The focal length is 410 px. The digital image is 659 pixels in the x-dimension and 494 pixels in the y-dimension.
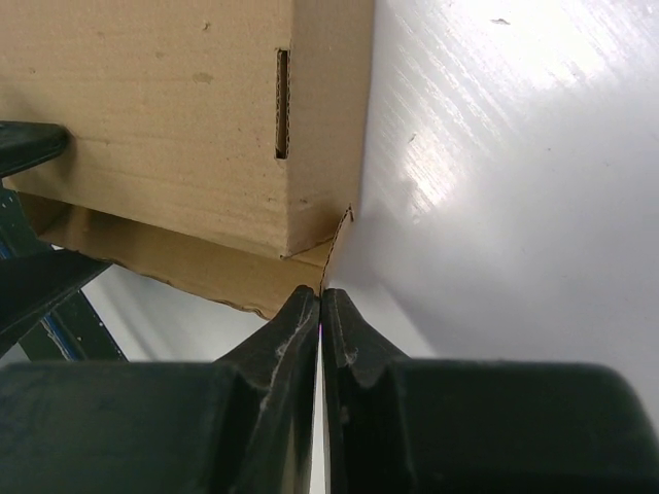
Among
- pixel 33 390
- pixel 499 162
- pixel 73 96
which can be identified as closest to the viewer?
pixel 33 390

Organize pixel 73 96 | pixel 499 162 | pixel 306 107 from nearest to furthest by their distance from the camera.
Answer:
pixel 306 107 < pixel 499 162 < pixel 73 96

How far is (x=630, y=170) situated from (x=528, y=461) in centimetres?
13.3

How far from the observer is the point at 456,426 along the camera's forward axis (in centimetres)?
3.0

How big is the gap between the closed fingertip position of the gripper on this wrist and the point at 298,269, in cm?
2.4

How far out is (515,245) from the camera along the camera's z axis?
14.8cm

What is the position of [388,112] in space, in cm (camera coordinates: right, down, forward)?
(2.4, -5.1, 15.7)

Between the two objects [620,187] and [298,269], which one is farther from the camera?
[298,269]

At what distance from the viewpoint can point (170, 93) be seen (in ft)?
0.453

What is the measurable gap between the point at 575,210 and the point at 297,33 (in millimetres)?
107

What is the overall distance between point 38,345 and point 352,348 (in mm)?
381

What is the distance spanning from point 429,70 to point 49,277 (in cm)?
20.5

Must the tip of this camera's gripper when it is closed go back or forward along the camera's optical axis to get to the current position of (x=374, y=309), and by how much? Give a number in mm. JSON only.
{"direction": "forward", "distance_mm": 35}

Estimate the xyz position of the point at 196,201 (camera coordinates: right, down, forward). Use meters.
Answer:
(-0.047, -0.015, 0.144)

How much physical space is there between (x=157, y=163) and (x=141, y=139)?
0.011 metres

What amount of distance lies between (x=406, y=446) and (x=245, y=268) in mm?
156

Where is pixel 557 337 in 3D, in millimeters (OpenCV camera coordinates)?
(86, 35, 150)

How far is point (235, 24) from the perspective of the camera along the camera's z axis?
0.387 feet

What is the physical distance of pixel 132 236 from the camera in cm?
20.5

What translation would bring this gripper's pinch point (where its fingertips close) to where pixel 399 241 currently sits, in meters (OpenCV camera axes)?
(0.033, -0.020, 0.021)

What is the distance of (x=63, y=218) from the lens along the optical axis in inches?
8.71

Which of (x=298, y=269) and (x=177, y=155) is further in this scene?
(x=298, y=269)

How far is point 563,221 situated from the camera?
5.47 inches

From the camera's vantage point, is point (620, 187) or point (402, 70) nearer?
point (620, 187)

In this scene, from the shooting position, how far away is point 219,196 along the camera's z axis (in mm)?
138

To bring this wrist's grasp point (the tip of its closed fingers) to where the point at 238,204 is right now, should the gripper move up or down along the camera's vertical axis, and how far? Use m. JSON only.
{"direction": "up", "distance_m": 0.032}

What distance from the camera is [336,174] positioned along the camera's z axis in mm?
146
